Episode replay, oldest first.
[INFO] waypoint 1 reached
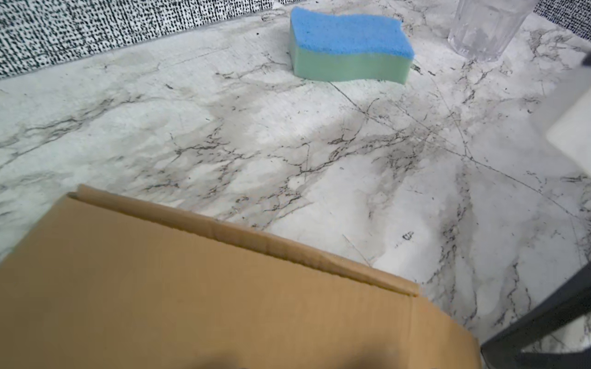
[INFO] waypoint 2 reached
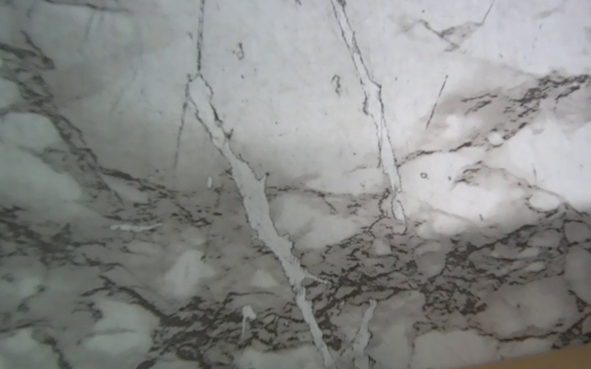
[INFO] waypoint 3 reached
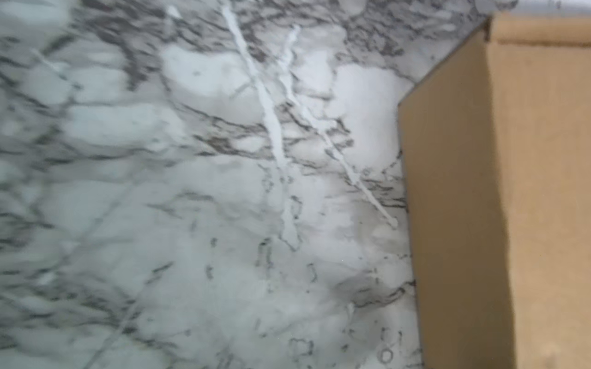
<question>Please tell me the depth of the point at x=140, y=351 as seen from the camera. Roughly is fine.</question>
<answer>10 cm.</answer>
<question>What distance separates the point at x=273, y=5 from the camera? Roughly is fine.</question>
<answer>12 cm.</answer>
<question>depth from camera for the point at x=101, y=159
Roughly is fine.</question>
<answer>11 cm.</answer>
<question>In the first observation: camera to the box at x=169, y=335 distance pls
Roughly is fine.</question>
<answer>11 cm.</answer>
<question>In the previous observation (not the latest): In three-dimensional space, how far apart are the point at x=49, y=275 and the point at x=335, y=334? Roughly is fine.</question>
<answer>9 cm.</answer>
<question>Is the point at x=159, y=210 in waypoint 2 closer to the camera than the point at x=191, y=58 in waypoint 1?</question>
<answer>Yes.</answer>
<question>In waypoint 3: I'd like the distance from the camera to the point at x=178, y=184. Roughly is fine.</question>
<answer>11 cm.</answer>
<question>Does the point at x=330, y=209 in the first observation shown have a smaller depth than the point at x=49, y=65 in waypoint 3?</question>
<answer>No.</answer>
